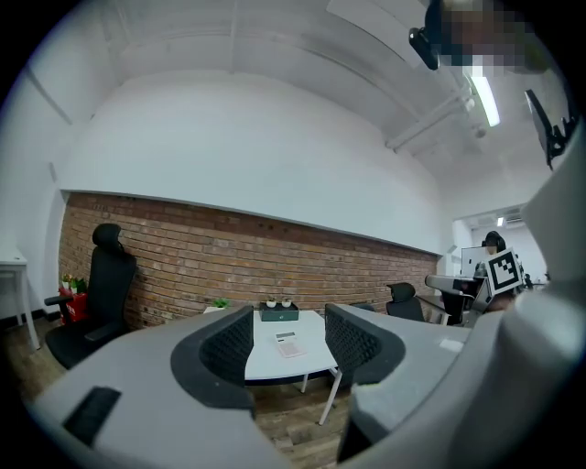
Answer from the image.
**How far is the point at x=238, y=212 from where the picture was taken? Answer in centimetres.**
That's 90.3 cm.

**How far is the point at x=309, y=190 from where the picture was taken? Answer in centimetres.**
That's 103.0 cm.

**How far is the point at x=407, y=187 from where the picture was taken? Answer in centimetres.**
That's 152.6 cm.

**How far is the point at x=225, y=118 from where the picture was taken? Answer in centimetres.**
That's 88.5 cm.

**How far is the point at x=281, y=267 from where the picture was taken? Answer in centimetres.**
That's 104.1 cm.

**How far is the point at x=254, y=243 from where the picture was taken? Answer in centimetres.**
That's 100.6 cm.

